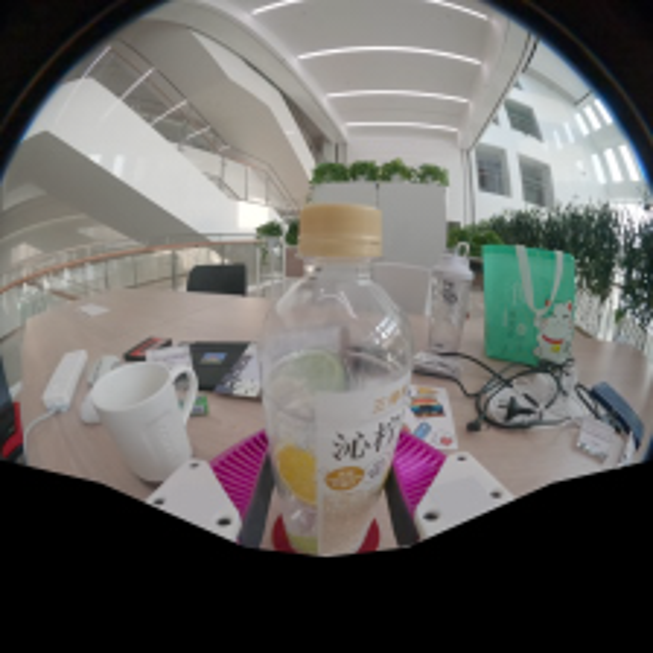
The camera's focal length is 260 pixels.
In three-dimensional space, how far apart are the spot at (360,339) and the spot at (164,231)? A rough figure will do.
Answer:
About 485 centimeters
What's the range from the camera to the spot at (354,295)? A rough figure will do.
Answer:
About 8 centimeters
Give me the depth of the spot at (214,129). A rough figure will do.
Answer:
About 405 centimeters
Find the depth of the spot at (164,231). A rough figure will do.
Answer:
About 362 centimeters
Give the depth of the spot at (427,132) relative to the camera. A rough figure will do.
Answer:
About 541 centimeters
